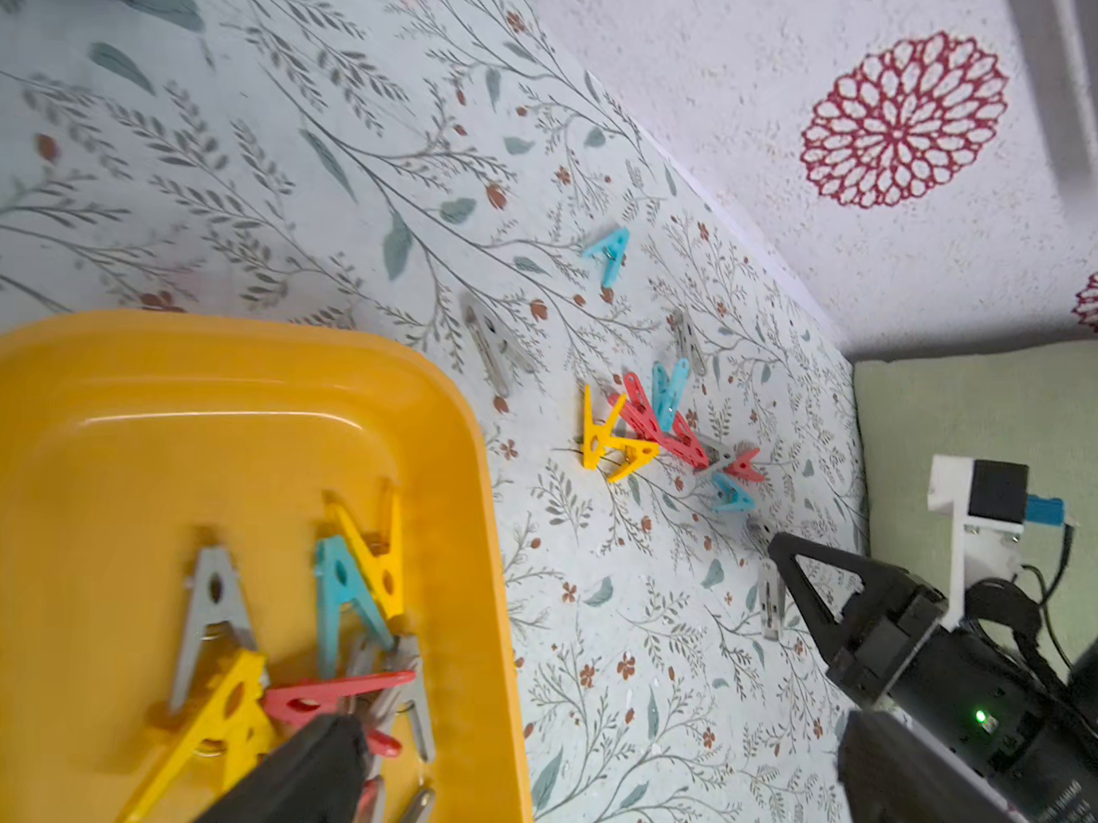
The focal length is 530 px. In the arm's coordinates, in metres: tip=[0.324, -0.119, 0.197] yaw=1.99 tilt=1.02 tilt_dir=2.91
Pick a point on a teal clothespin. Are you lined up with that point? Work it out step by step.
Teal clothespin: at (342, 589)
Where the gripper would land if it went straight down: (297, 660)
Error right in the image ≈ 0.011 m
Error up in the image ≈ 0.027 m
Image right, in the arm's axes = (cos(yaw), sin(yaw)) = (cos(1.99), sin(1.99)) = (-0.407, 0.913)
Image up, in the arm's axes = (-sin(yaw), cos(yaw)) = (-0.913, -0.407)
Move = error right × image right + error up × image up = 0.011 × (-0.407, 0.913) + 0.027 × (-0.913, -0.407) = (-0.029, -0.001) m
New position = tip + move = (0.324, -0.119) + (-0.029, -0.001) = (0.295, -0.120) m
Length of the move = √((-0.029)² + (-0.001)²) = 0.029 m
Lined up (within 0.02 m)? 0.029 ≥ 0.02, so no
